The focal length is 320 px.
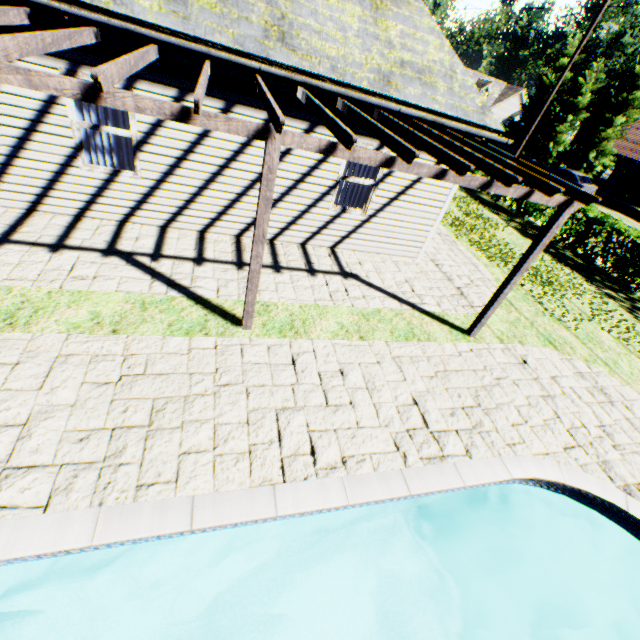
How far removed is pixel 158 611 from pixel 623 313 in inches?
547

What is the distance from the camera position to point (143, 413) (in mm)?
3885

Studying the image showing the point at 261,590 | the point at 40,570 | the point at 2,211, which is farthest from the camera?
the point at 2,211

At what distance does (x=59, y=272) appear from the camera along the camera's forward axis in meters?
5.29

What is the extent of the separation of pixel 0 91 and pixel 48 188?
1.53 meters

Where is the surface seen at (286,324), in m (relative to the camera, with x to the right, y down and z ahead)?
(-0.60, 0.08, 5.75)

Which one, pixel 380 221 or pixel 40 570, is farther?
pixel 380 221

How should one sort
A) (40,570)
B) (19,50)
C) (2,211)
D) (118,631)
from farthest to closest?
(2,211) → (118,631) → (40,570) → (19,50)

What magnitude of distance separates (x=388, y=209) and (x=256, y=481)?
681 centimetres

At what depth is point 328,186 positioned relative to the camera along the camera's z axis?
7.30m

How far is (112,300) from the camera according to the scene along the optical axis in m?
5.13

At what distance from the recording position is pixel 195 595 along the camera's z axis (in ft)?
15.6

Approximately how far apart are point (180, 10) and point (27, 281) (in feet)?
15.9

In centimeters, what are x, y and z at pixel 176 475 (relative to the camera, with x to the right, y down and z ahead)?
(-156, 169, 347)

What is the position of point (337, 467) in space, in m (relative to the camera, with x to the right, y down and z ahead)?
(0.22, 1.84, 3.99)

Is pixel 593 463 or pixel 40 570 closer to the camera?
pixel 40 570

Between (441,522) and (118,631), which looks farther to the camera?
(441,522)

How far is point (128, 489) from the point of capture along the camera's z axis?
326 cm

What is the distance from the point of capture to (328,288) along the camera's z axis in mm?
6957

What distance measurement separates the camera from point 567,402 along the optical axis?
6.10m

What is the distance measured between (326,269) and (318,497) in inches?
199

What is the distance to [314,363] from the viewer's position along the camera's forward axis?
5207 mm

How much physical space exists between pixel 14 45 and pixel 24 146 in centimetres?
374
